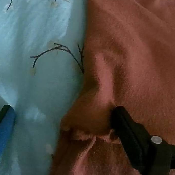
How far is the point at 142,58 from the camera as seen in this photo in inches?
5.94

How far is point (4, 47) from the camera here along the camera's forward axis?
12.5cm

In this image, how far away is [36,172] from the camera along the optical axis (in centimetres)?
9.2

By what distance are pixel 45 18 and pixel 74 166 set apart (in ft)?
0.47

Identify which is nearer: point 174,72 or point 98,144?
point 98,144

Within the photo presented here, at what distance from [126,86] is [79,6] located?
0.365ft

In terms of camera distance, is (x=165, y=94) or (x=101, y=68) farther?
(x=165, y=94)

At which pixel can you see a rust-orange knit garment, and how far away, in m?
(155,58), 0.161 m

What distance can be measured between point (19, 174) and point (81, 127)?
2.12 inches

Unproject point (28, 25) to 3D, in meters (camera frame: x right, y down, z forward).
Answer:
(-0.059, -0.063, 0.142)

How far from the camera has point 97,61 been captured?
0.413 feet

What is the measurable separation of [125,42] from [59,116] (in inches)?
3.68

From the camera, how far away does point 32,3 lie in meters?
0.15

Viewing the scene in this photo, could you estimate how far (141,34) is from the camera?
168 mm

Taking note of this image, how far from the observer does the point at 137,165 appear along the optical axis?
0.07 meters

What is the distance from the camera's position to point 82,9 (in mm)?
169

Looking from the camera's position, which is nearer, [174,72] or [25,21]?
[25,21]

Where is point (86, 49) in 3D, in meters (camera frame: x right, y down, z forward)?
(-0.001, -0.032, 0.133)
